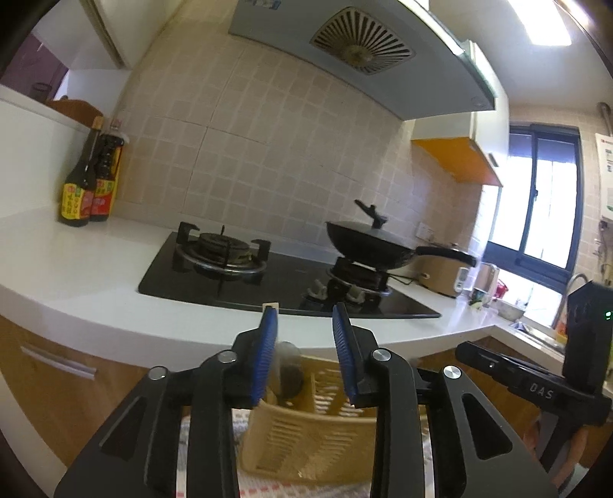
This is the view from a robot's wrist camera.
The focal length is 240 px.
**Question:** What distance is the spot at pixel (236, 184) from the camera at in mm?
**Answer:** 754 mm

**Question:** Quick one: depth of the spot at pixel (341, 192) in mm?
**Answer:** 931 mm

**Question:** i need the depth for the spot at pixel (359, 405)
Answer in mm.
**Answer:** 66 mm

